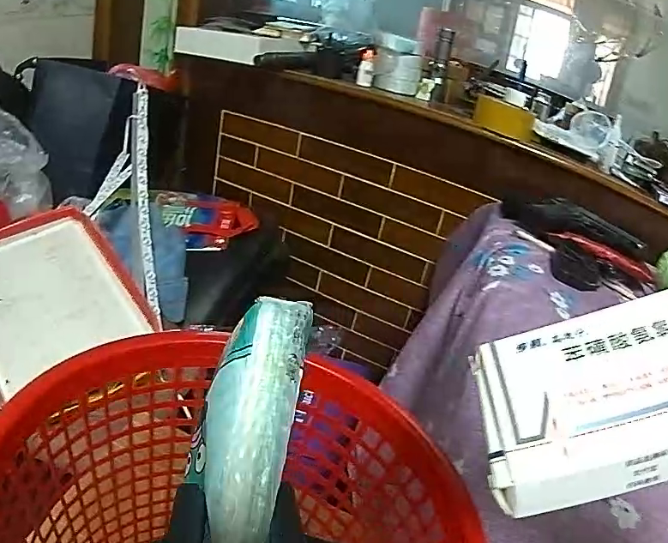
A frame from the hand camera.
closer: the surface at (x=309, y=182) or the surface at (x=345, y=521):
The surface at (x=345, y=521)
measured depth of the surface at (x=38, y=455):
7.3 inches
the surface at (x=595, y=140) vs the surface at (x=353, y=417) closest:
The surface at (x=353, y=417)
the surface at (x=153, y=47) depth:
48.4 inches
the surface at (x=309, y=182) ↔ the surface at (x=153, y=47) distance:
23.7 inches
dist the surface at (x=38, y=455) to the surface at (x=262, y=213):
34.8 inches
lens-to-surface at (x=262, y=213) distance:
41.2 inches
